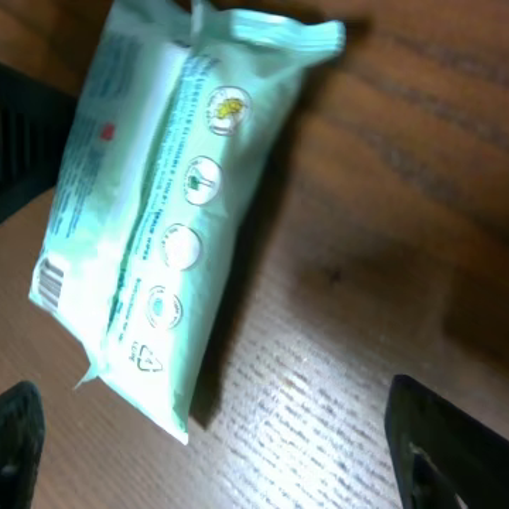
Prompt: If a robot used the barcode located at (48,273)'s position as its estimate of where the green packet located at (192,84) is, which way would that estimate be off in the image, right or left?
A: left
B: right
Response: A: left

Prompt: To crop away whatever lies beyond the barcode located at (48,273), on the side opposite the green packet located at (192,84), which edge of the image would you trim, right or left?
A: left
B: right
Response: A: left

